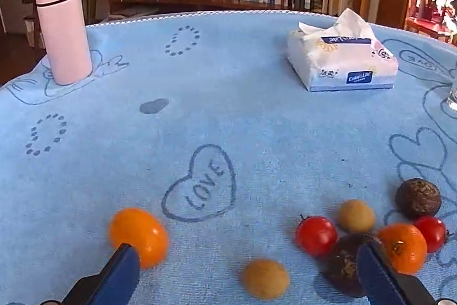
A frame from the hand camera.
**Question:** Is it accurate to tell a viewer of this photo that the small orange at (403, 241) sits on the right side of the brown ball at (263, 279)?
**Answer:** Yes

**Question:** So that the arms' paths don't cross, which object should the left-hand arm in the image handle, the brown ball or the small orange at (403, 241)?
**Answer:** The brown ball

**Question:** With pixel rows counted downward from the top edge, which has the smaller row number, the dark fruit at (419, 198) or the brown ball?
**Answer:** The dark fruit

